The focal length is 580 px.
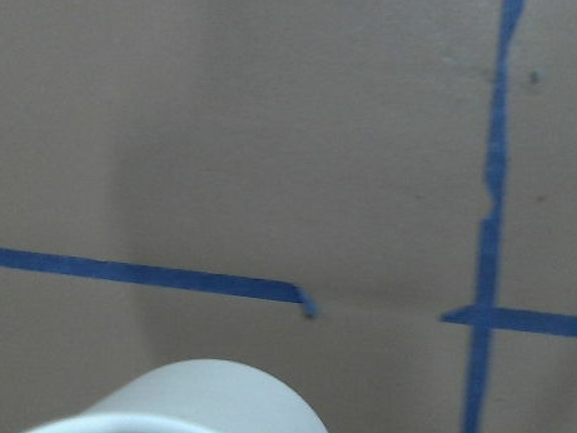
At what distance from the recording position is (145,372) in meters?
0.292

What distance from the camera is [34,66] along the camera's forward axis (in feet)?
1.003

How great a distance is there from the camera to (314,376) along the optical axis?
0.919 feet

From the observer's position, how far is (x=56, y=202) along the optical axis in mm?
302

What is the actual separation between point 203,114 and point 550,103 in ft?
0.542

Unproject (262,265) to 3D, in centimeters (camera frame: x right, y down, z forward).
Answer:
(-1.3, 2.4, 28.6)

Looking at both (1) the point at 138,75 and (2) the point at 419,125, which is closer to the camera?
(2) the point at 419,125

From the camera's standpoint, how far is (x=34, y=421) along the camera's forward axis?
301 mm

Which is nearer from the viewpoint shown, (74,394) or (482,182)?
(482,182)

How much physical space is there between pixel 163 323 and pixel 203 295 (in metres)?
0.025

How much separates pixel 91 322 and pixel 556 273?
0.750 ft

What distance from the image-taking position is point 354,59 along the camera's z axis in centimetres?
28.2

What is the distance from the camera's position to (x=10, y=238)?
1.002ft

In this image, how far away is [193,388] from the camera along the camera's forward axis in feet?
0.518

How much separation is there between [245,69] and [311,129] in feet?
0.146

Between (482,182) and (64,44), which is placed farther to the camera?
(64,44)

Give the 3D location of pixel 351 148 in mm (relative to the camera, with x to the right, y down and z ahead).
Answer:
(30, -33, 281)

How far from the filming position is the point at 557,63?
0.267 m

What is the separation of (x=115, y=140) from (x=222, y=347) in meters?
0.118

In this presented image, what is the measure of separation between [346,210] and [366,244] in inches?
0.75

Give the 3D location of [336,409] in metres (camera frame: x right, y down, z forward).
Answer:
(0.023, 0.094, 0.278)
